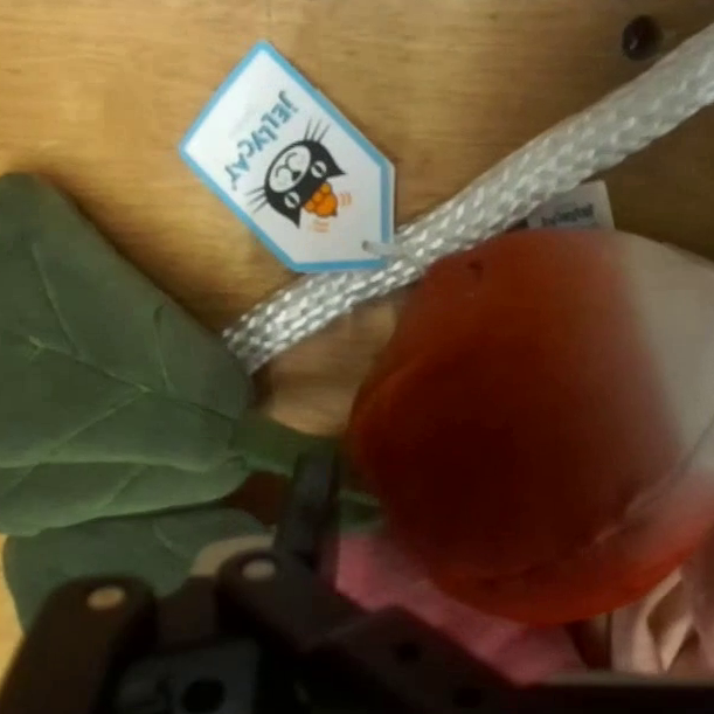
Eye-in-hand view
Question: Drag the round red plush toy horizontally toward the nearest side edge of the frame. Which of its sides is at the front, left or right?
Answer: Right.

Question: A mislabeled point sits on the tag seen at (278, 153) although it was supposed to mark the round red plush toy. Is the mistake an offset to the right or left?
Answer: Left.

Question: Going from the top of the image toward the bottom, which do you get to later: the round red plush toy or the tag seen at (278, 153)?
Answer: The round red plush toy.

